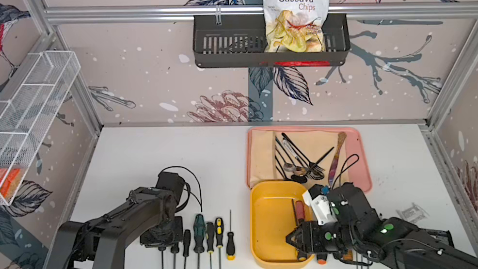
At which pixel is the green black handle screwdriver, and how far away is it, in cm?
(199, 249), 91.8 cm
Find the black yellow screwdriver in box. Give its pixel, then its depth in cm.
(210, 247), 92.9 cm
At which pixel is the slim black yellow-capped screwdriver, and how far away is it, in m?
(231, 256), 0.906 m
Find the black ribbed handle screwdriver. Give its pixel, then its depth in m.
(185, 253), 0.924 m
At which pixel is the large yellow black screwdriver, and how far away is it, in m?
(220, 241), 0.943 m
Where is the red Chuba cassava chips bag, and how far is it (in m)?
(300, 26), 0.869 m
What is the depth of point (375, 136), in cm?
119.8
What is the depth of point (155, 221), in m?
0.668
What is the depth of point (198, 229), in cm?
94.4
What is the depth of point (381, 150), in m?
1.159
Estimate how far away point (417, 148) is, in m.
1.173
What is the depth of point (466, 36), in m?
1.035
